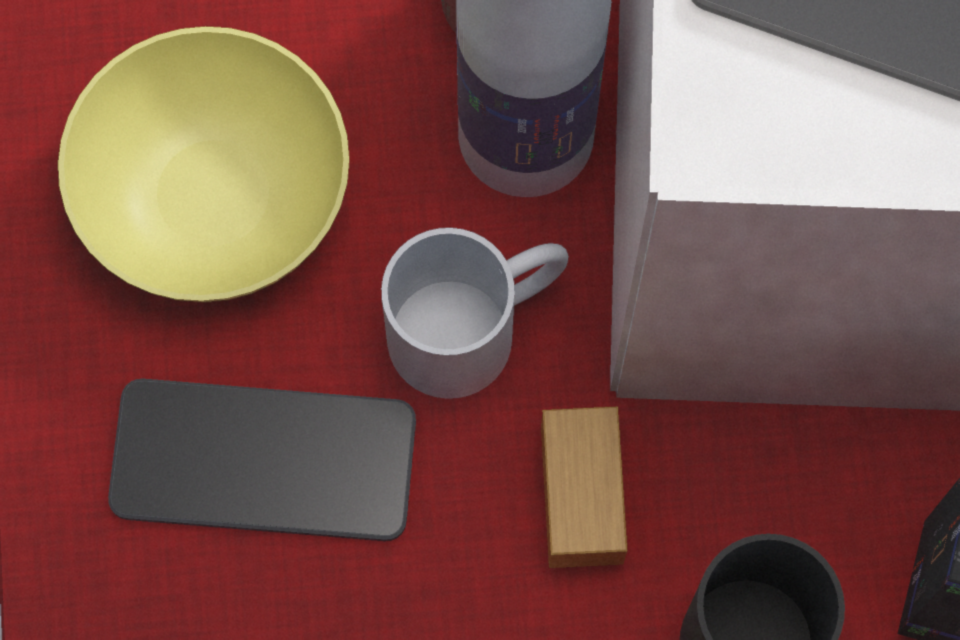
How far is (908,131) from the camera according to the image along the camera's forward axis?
3.573 ft

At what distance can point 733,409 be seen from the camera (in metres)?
1.393

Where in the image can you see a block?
(583,487)

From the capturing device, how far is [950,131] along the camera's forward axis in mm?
1089

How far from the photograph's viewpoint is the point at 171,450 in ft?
4.518

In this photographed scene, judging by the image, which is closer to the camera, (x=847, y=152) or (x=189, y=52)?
(x=847, y=152)

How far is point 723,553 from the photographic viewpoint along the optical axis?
4.122ft

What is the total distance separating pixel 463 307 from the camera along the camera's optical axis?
4.608 ft

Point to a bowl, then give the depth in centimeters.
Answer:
(203, 164), 142.8 centimeters

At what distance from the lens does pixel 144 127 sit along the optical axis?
1424 millimetres

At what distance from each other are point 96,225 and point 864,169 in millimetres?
479

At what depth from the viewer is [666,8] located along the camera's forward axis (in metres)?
1.105

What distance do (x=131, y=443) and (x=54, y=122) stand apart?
194 mm

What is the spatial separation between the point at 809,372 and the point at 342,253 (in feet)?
0.882

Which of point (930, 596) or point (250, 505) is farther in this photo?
point (250, 505)

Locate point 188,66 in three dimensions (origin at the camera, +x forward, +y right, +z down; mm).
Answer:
(1416, -160, -140)

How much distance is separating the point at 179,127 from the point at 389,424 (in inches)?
8.18

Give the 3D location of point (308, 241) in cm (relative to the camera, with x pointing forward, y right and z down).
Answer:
(138.5, -9.2, -4.2)

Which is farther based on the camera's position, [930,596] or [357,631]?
[357,631]
